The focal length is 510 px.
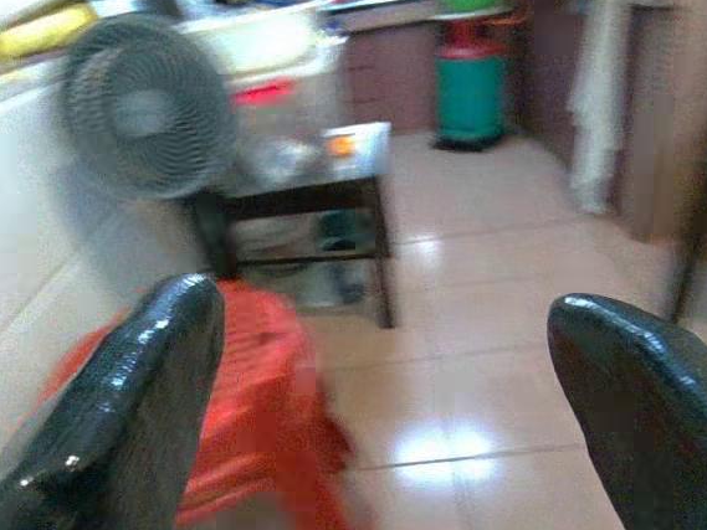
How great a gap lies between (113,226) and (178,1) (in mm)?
623

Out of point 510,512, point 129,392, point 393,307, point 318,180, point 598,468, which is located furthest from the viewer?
point 393,307

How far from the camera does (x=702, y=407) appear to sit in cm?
6.2

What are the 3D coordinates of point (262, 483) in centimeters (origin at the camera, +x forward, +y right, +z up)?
(55.9, -10.0, -24.2)

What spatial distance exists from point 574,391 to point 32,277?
2.518ft

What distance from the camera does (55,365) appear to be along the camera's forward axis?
708 millimetres

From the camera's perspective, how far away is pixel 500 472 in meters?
0.91

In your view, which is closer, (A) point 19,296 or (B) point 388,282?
(A) point 19,296

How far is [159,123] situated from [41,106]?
21.6 centimetres

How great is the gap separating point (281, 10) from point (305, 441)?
754 millimetres

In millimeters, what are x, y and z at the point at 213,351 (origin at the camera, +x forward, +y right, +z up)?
(97, -27, -17)

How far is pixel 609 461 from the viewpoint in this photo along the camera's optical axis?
0.08 meters

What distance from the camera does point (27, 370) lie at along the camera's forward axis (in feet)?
2.17

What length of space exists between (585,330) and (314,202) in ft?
3.31

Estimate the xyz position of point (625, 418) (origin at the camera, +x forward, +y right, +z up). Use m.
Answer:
(0.077, 0.042, -0.024)

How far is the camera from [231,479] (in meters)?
0.54

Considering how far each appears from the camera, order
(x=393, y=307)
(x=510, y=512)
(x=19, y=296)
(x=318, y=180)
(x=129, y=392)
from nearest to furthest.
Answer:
(x=129, y=392) < (x=19, y=296) < (x=510, y=512) < (x=318, y=180) < (x=393, y=307)

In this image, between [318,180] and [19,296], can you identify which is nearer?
[19,296]

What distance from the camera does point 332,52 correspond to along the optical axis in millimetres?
1115

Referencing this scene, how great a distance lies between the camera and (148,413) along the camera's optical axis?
66 mm

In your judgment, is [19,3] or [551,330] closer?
[551,330]

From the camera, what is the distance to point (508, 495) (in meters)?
0.87

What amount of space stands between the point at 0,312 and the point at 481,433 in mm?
819
